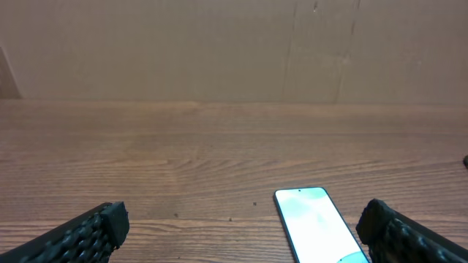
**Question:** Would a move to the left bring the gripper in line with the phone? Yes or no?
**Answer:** No

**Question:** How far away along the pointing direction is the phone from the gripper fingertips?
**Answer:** Around 118 millimetres

